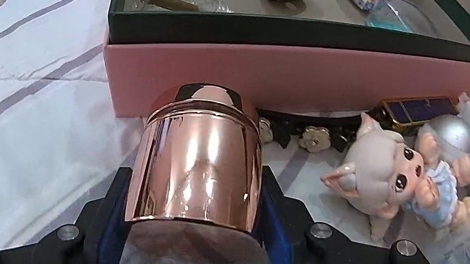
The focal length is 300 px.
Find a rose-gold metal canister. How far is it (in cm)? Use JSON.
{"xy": [199, 162], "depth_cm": 8.5}
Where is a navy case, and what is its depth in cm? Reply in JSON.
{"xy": [415, 110], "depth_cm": 15.1}
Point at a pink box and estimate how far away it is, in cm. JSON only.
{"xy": [295, 73], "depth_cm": 13.1}
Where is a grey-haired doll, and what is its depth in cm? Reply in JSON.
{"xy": [393, 176], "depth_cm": 10.3}
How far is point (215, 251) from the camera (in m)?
0.090
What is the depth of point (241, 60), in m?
0.122
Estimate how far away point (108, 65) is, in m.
0.119
